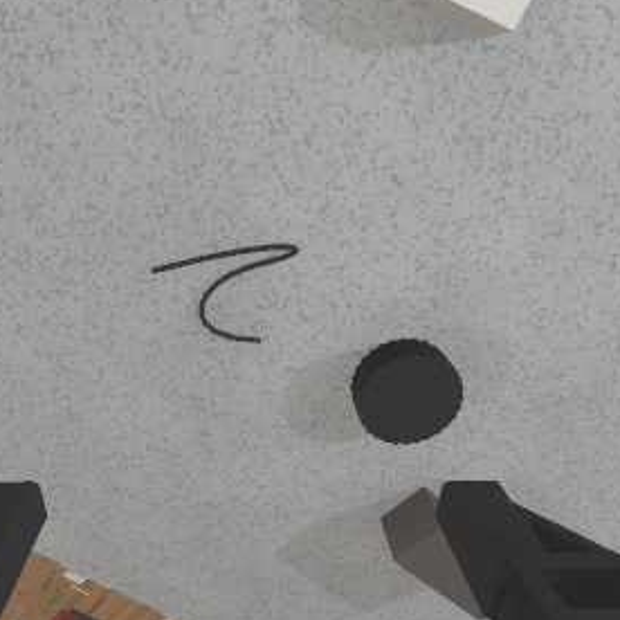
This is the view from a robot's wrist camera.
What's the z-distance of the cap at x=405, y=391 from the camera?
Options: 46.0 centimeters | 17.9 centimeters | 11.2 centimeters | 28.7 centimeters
28.7 centimeters
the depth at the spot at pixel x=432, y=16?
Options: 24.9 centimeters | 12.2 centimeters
24.9 centimeters
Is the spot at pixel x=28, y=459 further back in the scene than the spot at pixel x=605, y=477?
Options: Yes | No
No
